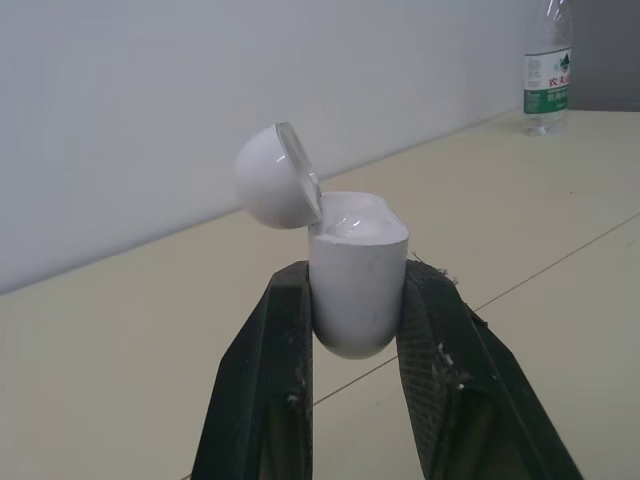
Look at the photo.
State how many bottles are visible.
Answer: There is one bottle.
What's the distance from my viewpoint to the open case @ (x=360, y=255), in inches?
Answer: The camera is 2.9 inches from the open case @ (x=360, y=255).
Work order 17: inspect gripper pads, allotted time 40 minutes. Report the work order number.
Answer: Work order 17
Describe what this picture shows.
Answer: Two dark gripper fingers hold a small white container with its rounded lid open above a pale surface, with a clear plastic bottle standing in the background.
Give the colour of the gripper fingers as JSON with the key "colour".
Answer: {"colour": "black"}
